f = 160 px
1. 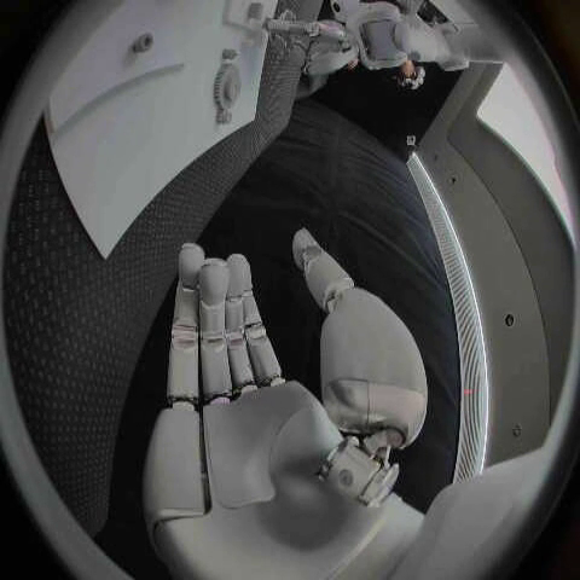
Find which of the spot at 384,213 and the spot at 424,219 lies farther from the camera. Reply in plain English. Depth comparison of the spot at 384,213 and the spot at 424,219: the farther is the spot at 424,219.
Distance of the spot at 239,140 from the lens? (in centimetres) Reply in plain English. The spot at 239,140 lies at roughly 30.5 centimeters from the camera.
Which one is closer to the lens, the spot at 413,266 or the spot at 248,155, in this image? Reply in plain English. When the spot at 413,266 and the spot at 248,155 are compared by distance to the camera, the closer is the spot at 248,155.
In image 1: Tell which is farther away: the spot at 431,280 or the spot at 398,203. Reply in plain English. Depth comparison of the spot at 431,280 and the spot at 398,203: the farther is the spot at 398,203.
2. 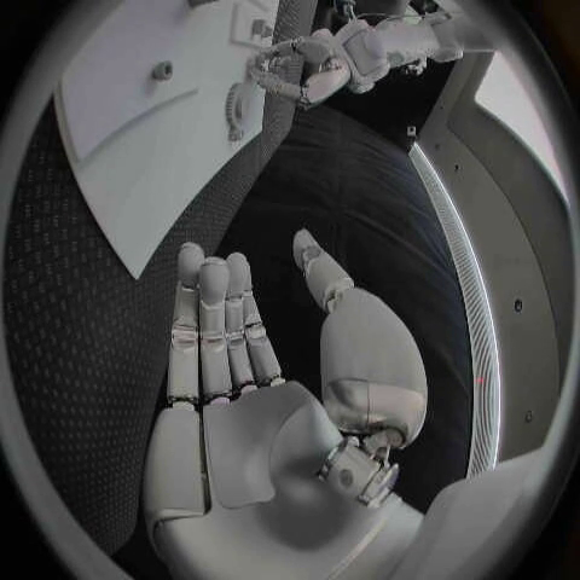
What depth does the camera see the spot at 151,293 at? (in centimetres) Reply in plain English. The depth of the spot at 151,293 is 16.1 centimeters.
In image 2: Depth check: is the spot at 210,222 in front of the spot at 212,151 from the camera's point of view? No
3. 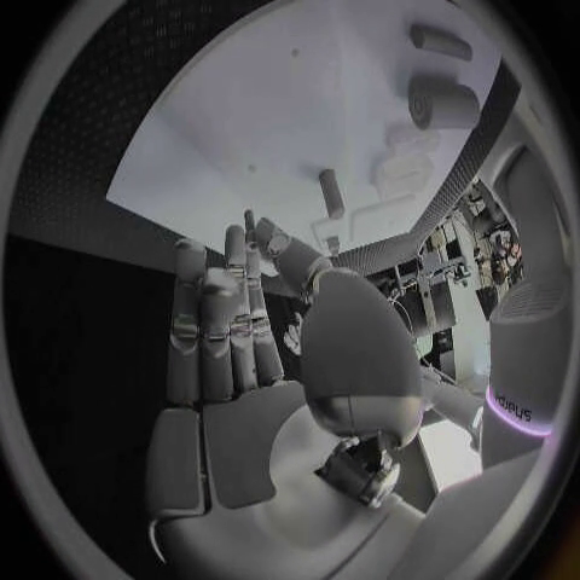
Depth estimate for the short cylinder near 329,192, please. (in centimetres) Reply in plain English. Relative to the camera, the short cylinder near 329,192 sits at a depth of 13.1 centimeters.
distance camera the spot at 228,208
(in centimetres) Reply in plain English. Measured from the camera, the spot at 228,208 is 17.0 centimeters away.
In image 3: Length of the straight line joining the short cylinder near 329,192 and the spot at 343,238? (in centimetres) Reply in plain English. As the crow flies, the short cylinder near 329,192 to the spot at 343,238 is 18.7 centimeters.
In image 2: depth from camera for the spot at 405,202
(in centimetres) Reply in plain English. The distance from the camera to the spot at 405,202 is 136.9 centimeters.
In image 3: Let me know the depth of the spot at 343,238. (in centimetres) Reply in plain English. The camera is separated from the spot at 343,238 by 30.2 centimeters.
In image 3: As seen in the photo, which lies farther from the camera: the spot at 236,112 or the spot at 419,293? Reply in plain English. As for the spot at 236,112 and the spot at 419,293, the farther away is the spot at 419,293.
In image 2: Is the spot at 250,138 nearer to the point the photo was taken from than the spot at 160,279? No
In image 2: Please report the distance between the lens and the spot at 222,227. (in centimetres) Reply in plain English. The depth at the spot at 222,227 is 32.8 centimeters.
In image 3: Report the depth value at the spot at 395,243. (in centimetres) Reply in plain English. From where the picture was taken, the spot at 395,243 is about 39.4 centimeters away.
